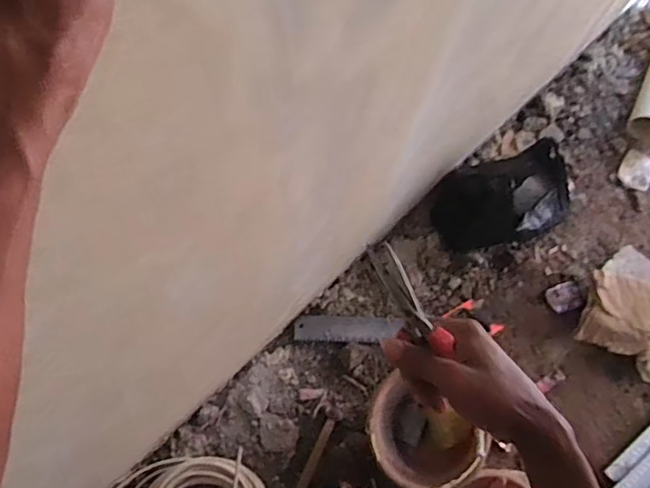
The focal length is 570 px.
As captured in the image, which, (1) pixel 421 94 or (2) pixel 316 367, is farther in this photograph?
(2) pixel 316 367

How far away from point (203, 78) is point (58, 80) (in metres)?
0.270

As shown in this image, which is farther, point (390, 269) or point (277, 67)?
point (390, 269)

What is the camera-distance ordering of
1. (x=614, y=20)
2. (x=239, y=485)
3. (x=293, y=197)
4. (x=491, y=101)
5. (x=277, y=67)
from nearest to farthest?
1. (x=277, y=67)
2. (x=293, y=197)
3. (x=239, y=485)
4. (x=491, y=101)
5. (x=614, y=20)

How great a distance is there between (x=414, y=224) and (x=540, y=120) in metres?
0.655

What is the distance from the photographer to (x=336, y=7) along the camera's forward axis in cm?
60.9

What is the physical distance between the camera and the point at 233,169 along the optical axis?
69.2 cm

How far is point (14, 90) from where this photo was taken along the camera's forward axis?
0.239 metres

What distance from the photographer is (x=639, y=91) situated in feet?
6.478

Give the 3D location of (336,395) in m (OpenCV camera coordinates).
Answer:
(0.030, 0.405, 1.506)

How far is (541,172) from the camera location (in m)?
1.521

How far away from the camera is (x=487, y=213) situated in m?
1.538

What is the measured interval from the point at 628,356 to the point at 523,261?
368 mm

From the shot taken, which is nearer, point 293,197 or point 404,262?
point 293,197

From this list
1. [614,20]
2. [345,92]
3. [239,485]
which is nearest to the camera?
[345,92]

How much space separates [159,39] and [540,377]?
1451 millimetres

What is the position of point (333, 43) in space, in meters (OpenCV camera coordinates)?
(0.009, -0.231, 0.660)

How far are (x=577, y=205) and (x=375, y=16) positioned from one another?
136.8cm

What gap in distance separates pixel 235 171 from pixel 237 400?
90.2cm

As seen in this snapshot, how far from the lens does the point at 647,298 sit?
63.13 inches

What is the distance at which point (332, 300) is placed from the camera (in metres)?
1.583

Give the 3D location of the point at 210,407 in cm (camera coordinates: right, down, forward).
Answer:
(-29.5, 42.3, 143.5)

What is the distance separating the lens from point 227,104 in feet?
1.893
